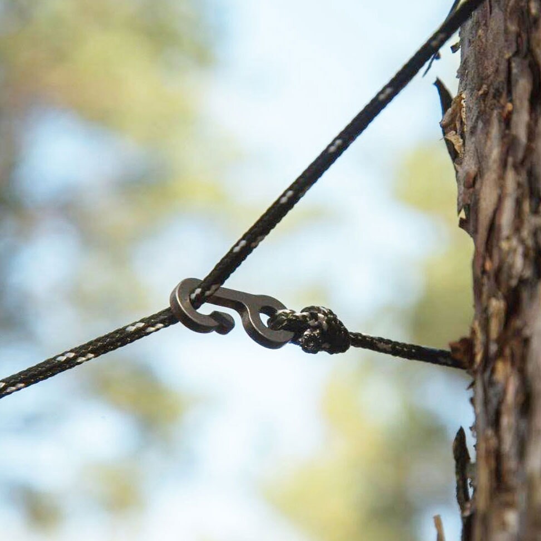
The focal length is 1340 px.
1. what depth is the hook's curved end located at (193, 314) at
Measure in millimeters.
approximately 315 mm
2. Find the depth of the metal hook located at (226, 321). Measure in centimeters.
approximately 32.1 cm
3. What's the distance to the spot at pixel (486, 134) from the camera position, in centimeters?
approximately 29.3 cm
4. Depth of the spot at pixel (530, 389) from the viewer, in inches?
approximately 10.0 in
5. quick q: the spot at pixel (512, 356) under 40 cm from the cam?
yes
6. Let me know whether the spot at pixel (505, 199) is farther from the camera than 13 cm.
yes
